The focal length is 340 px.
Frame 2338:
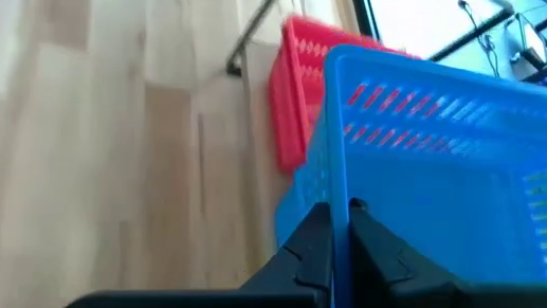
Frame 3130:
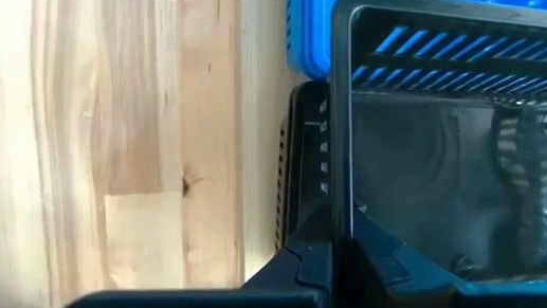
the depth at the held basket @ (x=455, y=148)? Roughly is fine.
Maybe 173mm.

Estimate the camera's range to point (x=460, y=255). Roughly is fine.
170mm, roughly.

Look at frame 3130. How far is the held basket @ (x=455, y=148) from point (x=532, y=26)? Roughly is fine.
Around 78mm, point to point.

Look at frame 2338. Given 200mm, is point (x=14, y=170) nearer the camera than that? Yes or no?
no

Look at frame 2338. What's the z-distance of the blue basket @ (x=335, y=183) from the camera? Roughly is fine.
It's roughly 96mm from the lens.

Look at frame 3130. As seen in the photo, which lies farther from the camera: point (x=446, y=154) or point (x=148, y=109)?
Looks like point (x=148, y=109).

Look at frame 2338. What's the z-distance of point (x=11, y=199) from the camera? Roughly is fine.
It's 231mm away.

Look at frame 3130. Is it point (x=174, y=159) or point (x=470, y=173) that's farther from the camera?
That would be point (x=174, y=159).

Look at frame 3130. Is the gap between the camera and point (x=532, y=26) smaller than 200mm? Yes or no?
yes

